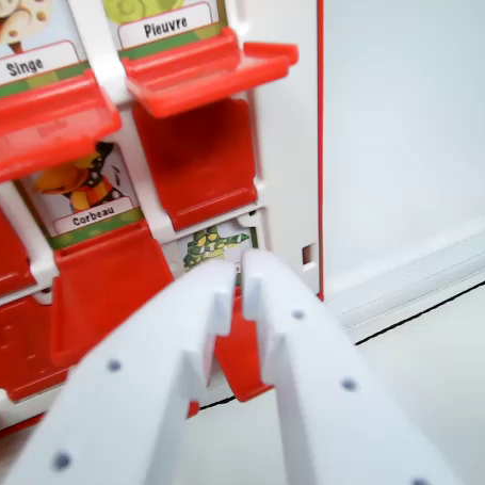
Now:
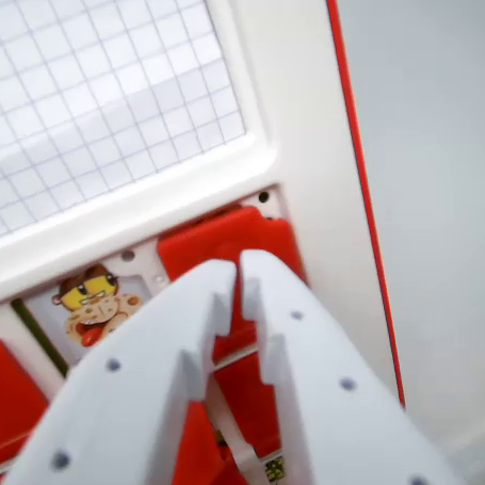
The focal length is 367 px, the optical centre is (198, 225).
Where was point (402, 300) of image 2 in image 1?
[340, 102]
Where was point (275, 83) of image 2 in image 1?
out of view
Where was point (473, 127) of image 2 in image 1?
out of view
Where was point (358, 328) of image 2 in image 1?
[292, 88]
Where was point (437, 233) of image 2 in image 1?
[386, 29]
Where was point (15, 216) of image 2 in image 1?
out of view
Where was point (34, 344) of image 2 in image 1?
out of view
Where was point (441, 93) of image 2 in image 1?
out of view
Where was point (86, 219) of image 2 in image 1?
out of view
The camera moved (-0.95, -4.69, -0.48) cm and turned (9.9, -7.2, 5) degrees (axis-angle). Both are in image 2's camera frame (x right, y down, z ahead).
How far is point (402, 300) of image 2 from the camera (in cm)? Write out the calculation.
Match in image 1: (340, 102)
Lens distortion: small
With the camera's turn undone = (340, 102) rotated by (-9.9, 7.2, -5) degrees = (379, 151)
Shift in y = 151 − 300 = -149 px
Pixels from centre = 151 − 225 = -74 px
Depth = (focal length × move down − pixels from centre × move ahead) ÷ shift = (367 × (-4.69) − (-74) × (-0.48)) ÷ (-149) = (-1721.23 − 35.52) ÷ (-149) = -1756.75 ÷ (-149) = 11.8 cm
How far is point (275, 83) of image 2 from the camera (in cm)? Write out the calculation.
Match in image 1: out of view, so can't triangulate
Depth by eye ≈ 6.9 cm
